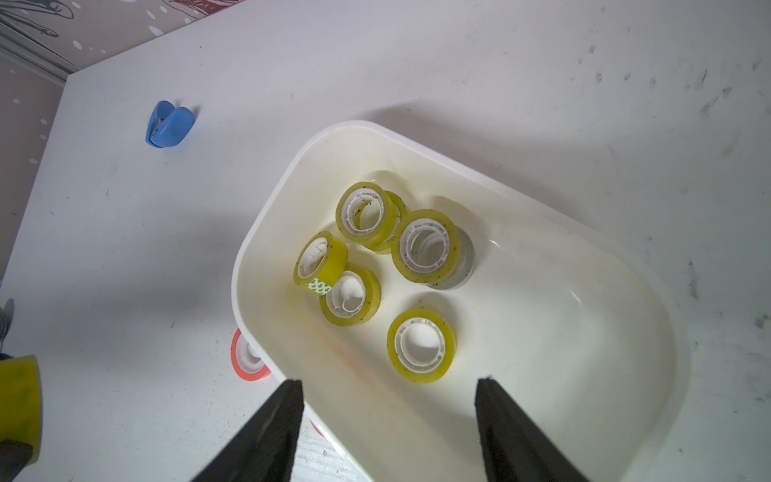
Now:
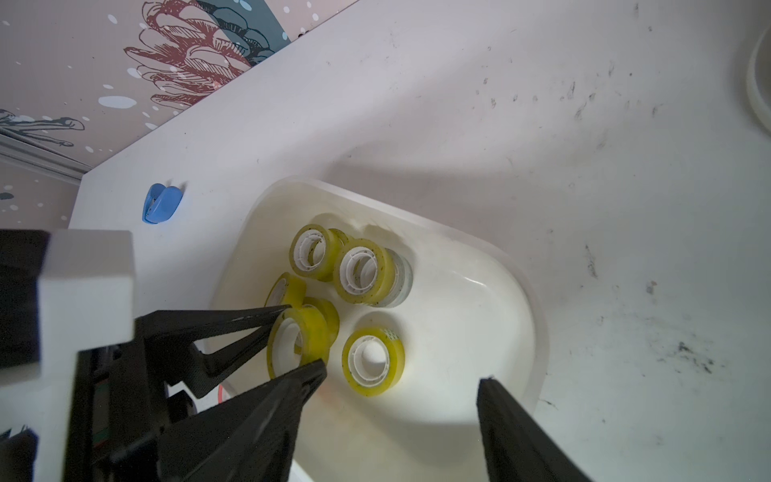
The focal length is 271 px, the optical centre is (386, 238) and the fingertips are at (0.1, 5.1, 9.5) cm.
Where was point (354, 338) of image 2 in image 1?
[404, 318]
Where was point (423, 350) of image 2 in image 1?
[479, 344]
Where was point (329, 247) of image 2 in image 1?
[386, 212]
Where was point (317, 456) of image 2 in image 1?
[355, 432]
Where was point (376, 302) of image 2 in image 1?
[436, 283]
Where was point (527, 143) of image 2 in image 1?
[635, 133]
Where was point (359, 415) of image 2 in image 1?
[398, 399]
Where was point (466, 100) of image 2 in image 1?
[563, 68]
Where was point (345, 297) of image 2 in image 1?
[405, 274]
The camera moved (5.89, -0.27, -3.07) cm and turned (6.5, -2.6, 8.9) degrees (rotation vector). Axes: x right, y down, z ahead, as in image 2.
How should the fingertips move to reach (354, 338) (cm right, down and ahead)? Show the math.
Same point in image 1: (404, 318)
Lens distortion: small
With the camera's turn undone = (404, 318) rotated by (-6.5, 2.6, -8.9) degrees = (433, 348)
Parallax in x = 433 - 354 = 79 px
Pixels from centre = 433 - 386 = 47 px
Depth = (focal length · move right - pixels from centre · move ahead) / parallax = (271 · 5.89 - 47 · (-3.07)) / 79 = (1596.19 - (-144.29)) / 79 = 1740.48 / 79 = 22.0 cm
Right of the camera ≈ -2.6 cm
Down from the camera ≈ 7.7 cm
Offset = (right, down, depth) - fingertips = (-2.6, 7.7, 22.0) - (0.1, 5.1, 9.5) = (-2.7, 2.6, 12.5) cm
If I closed now, would that point be between the fingertips? no
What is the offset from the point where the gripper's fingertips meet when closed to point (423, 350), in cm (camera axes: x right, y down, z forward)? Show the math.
Same point in image 1: (479, 344)
Lens distortion: small
With the camera's turn undone = (479, 344) rotated by (-6.5, 2.6, -8.9) degrees = (517, 365)
Parallax in x = 517 - 423 = 94 px
Pixels from centre = 517 - 386 = 131 px
Depth = (focal length · move right - pixels from centre · move ahead) / parallax = (271 · 5.89 - 131 · (-3.07)) / 94 = (1596.19 - (-402.17)) / 94 = 1998.36 / 94 = 21.3 cm
Right of the camera ≈ 3.0 cm
Down from the camera ≈ 8.3 cm
Offset = (right, down, depth) - fingertips = (3.0, 8.3, 21.3) - (0.1, 5.1, 9.5) = (2.9, 3.2, 11.8) cm
If I closed now, would that point be between the fingertips? no
